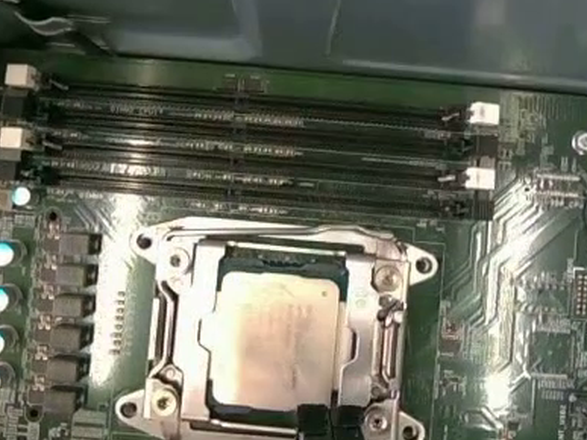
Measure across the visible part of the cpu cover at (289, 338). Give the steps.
Actual size ≈ 8.2 cm
Opposite edges: (152, 328), (403, 347)
Size in the image = √((403 − 152)² + (347 − 328)²) = 252 px
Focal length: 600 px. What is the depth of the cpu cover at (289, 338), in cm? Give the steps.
Depth = focal length × actual size / size in the image = 600 × 8.2 / 252 = 19.5 cm
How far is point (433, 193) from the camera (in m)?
0.202
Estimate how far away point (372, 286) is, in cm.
19.7
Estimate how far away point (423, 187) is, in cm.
20.2
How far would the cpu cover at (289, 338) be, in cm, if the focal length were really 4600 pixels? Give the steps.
Depth = focal length × actual size / size in the image = 4600 × 8.2 / 252 = 149.7 cm
